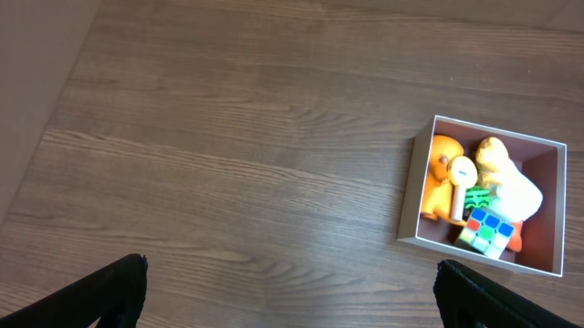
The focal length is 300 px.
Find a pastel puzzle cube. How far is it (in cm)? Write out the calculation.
Position in the image: (485, 233)
Edge pixels: (477, 251), (495, 216)
Size in the image = sqrt((495 - 477)^2 + (251 - 216)^2) = 39 px
Physical size: about 5.8 cm
Depth = focal length * physical size / size in the image = 300 * 5.8 / 39 = 44.6 cm
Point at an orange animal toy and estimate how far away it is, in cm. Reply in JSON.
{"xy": [447, 149], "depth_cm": 46.6}
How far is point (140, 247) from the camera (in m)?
0.51
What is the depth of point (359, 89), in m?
0.57
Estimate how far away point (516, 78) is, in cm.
56.4
